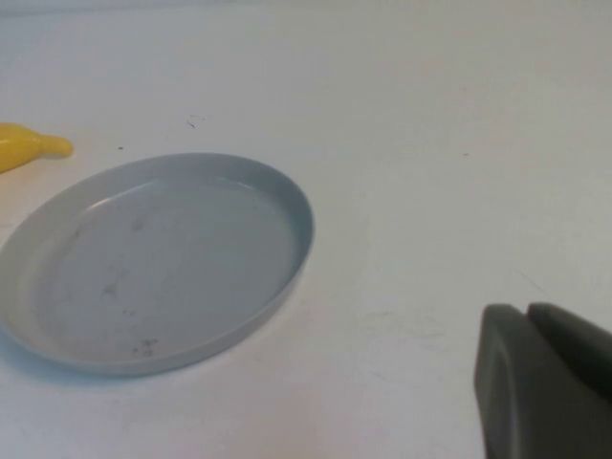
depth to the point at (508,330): 10 centimeters
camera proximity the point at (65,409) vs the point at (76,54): the point at (65,409)
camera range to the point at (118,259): 36 centimeters
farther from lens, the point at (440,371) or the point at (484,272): the point at (484,272)
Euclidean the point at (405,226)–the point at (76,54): 45 centimeters
